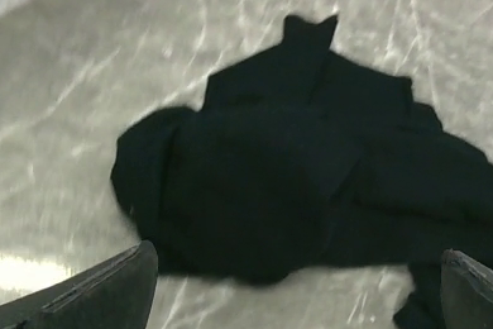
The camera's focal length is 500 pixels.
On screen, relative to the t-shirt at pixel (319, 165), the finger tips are lower.
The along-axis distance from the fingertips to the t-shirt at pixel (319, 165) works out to 13 centimetres.
